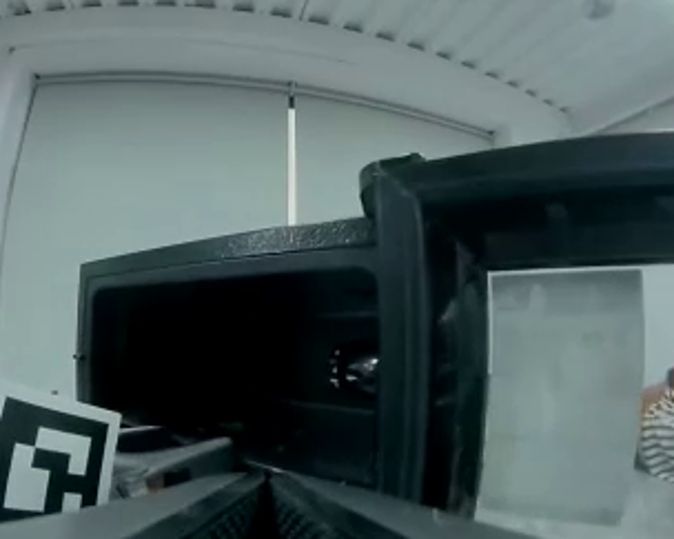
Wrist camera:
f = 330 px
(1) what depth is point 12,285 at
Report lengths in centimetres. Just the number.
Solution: 135.0
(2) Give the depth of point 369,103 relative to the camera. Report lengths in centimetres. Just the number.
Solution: 240.7
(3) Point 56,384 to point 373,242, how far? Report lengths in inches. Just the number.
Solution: 80.4
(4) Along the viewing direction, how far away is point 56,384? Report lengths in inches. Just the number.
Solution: 54.1
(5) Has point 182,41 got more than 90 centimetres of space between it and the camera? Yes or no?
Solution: yes
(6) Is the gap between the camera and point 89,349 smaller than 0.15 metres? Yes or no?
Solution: no
